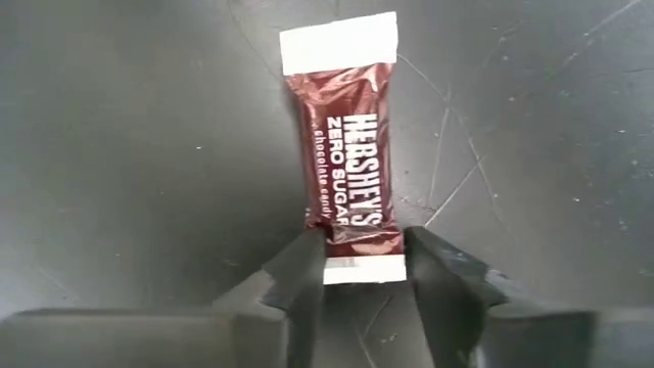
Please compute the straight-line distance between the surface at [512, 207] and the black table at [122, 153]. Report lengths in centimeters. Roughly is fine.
Around 12 centimeters.
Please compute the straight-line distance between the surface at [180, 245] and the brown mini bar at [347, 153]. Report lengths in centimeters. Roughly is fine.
Around 6 centimeters.
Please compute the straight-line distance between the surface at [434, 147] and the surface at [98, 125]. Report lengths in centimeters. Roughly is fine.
Around 10 centimeters.
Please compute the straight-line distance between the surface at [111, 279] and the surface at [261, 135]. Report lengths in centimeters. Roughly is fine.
Around 6 centimeters.
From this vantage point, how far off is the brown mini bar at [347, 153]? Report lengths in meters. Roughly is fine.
Around 0.09 meters.
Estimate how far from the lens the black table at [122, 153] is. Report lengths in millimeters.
Around 100 millimeters.
